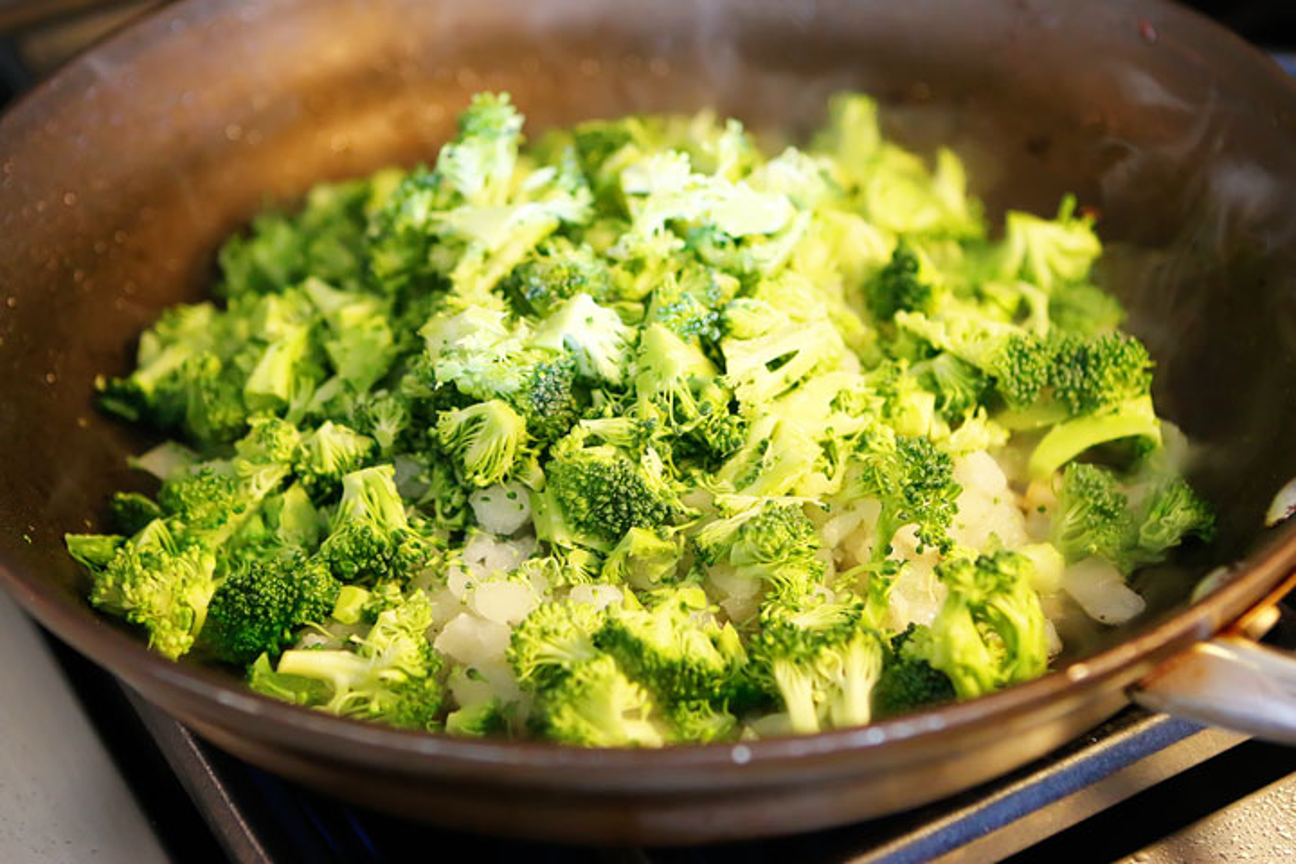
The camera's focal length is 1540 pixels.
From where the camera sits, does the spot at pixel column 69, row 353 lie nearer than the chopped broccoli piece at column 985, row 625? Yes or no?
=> No
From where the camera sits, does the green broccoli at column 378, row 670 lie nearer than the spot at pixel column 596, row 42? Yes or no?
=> Yes
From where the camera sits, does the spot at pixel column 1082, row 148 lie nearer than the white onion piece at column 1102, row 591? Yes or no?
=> No
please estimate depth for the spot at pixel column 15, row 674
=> Roughly 13.6 in.
